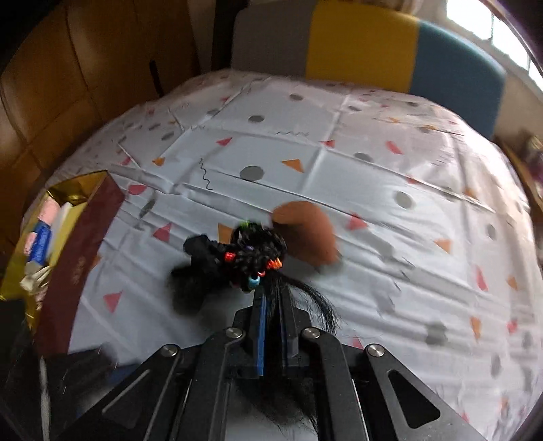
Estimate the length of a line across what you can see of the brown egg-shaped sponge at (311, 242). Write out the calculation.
Real size ≈ 6.2 cm
Edge pixels: (290, 202), (323, 264)
Size in the image = √((323 - 290)² + (264 - 202)²) = 70 px
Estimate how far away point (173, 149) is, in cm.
30.5
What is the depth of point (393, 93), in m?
0.44
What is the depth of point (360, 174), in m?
0.26
